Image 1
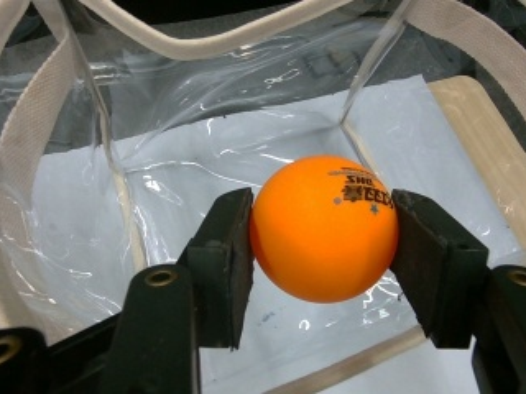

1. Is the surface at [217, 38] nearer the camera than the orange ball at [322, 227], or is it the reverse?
the orange ball at [322, 227]
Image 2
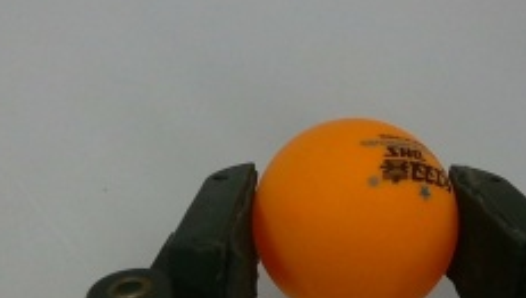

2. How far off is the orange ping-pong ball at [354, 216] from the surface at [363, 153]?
11 mm
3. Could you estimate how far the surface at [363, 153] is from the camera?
79 mm
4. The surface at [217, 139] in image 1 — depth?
361 mm
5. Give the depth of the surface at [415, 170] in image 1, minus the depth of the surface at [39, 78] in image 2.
185 mm
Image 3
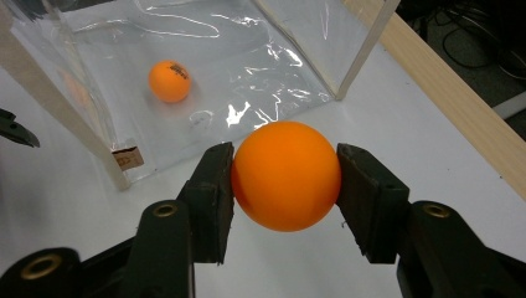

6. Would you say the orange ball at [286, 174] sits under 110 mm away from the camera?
yes
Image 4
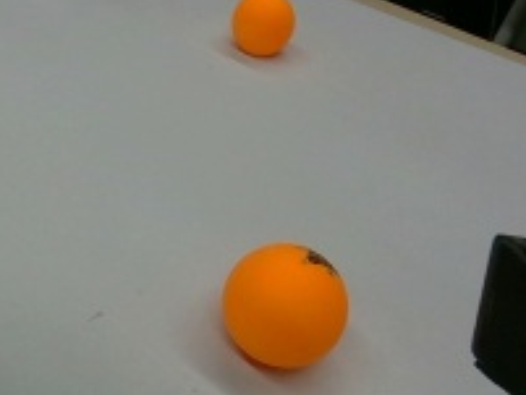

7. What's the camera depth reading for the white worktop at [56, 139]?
257 mm
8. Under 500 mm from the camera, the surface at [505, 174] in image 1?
yes
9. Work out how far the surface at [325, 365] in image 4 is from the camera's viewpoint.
199 mm
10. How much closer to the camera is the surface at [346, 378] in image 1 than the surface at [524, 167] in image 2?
70 mm
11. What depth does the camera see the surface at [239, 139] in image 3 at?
273 mm
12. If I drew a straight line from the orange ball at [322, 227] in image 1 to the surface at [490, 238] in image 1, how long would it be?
346 mm
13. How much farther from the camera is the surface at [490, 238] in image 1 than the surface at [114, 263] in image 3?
279 mm
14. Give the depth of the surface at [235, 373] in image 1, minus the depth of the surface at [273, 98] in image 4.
-53 mm
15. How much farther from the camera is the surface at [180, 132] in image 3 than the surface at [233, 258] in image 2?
193 mm
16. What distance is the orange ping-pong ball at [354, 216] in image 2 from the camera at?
74 mm
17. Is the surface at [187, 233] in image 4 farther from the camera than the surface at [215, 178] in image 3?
yes
